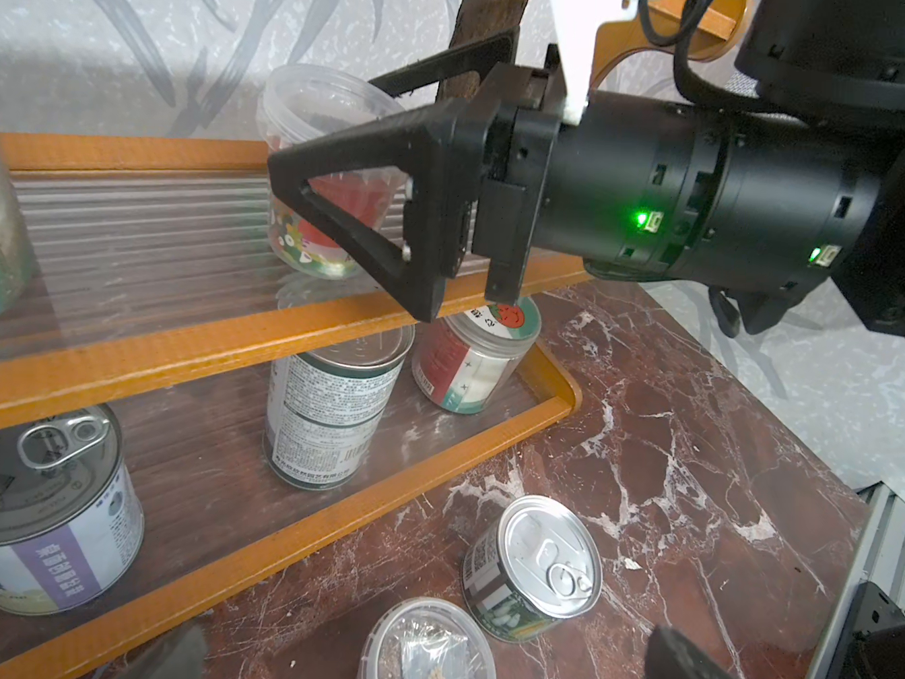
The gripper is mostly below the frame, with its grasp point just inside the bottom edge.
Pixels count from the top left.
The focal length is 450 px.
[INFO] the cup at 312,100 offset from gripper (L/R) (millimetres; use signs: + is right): -46
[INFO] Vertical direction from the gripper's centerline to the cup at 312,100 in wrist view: up
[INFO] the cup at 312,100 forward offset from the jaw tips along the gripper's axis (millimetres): 166
